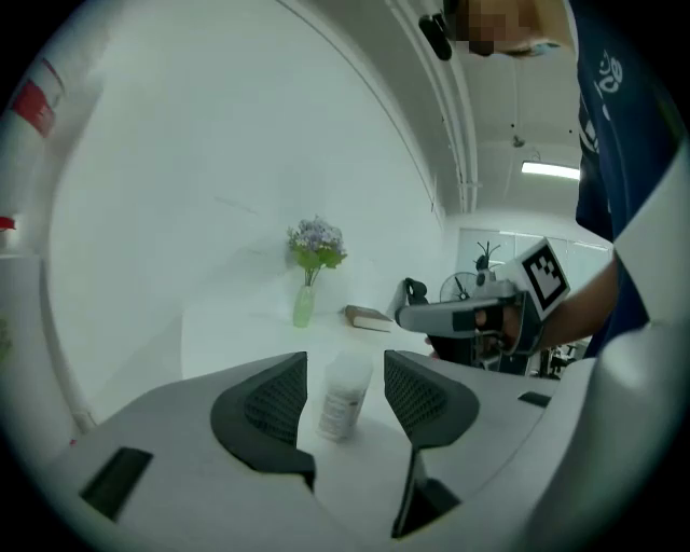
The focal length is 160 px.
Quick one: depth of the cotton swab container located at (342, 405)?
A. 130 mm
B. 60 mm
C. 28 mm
A.

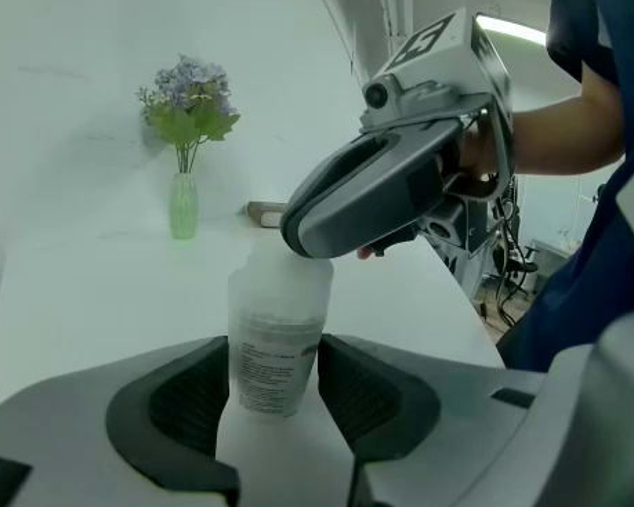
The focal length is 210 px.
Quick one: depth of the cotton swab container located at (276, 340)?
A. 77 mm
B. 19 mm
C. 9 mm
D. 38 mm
A.

